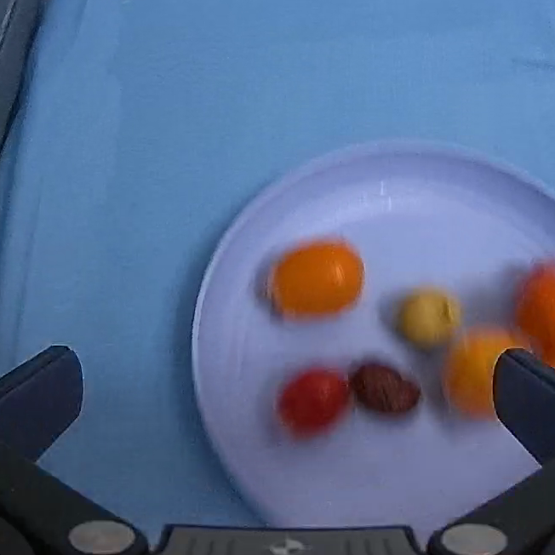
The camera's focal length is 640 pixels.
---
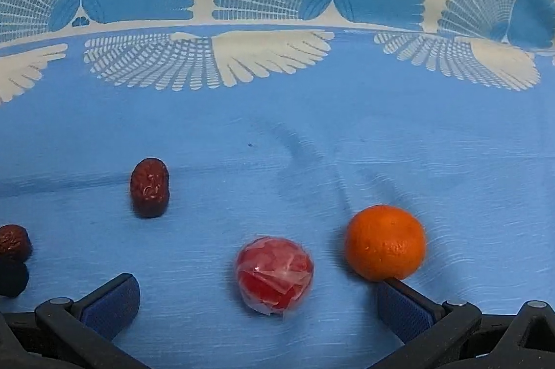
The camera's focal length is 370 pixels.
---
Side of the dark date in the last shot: left.
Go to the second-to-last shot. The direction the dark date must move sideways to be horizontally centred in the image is left.
